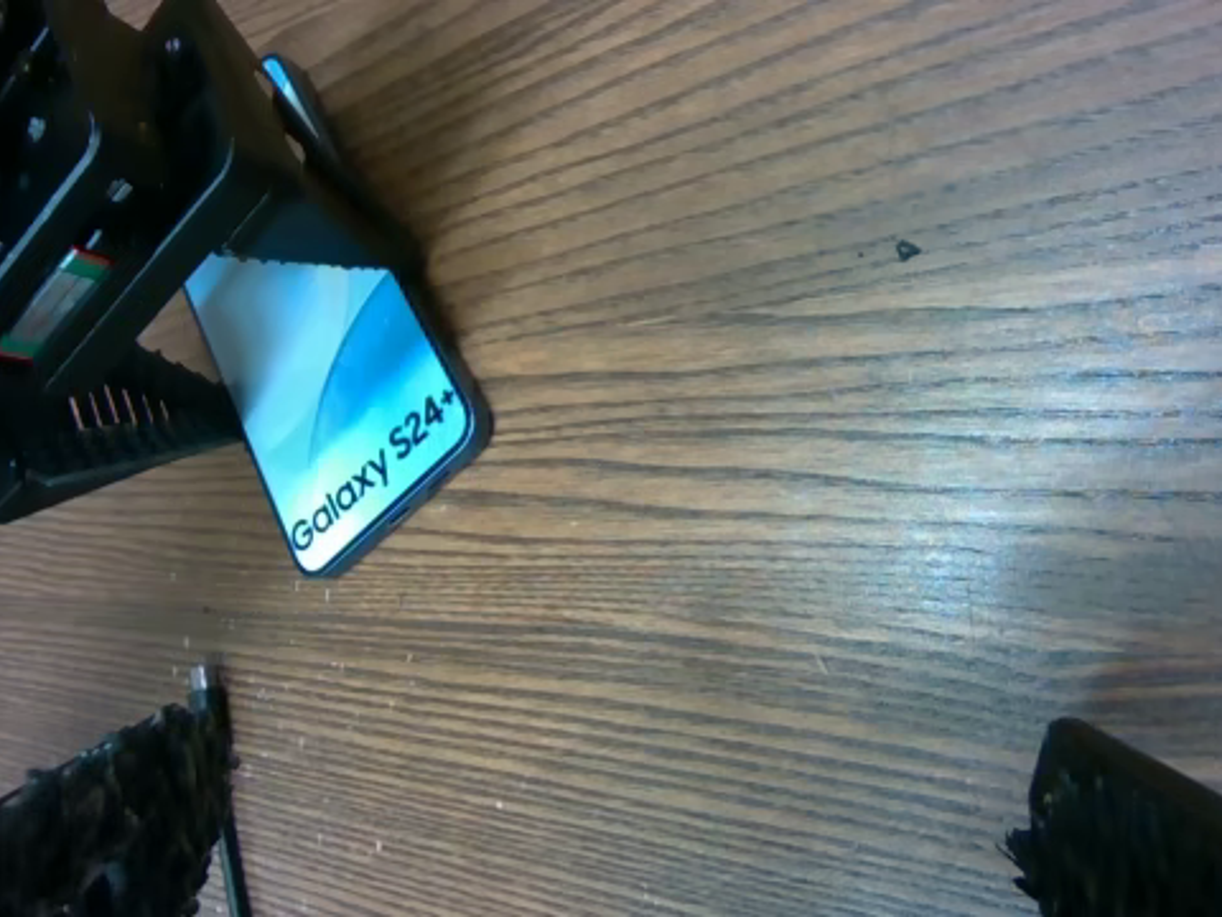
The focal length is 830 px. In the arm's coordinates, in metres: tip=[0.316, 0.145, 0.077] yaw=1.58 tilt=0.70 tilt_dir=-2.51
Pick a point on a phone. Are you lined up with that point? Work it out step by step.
Phone: pixel (357, 398)
Spot straight below the gripper: (817, 667)
Offset right in the picture ≈ -0.126 m
Offset up in the picture ≈ 0.065 m
Picture right, in the arm's axes = (cos(yaw), sin(yaw)) = (cos(1.58), sin(1.58)) = (-0.009, 1.000)
Picture up, in the arm's axes = (-sin(yaw), cos(yaw)) = (-1.000, -0.009)
Move = offset right × picture right + offset up × picture up = -0.126 × (-0.009, 1.000) + 0.065 × (-1.000, -0.009) = (-0.064, -0.127) m
Goal = tip + move = (0.316, 0.145) + (-0.064, -0.127) = (0.252, 0.018) m
Distance to move = √((-0.064)² + (-0.127)²) = 0.142 m
Lined up (within 0.02 m)? 0.142 ≥ 0.02, so no
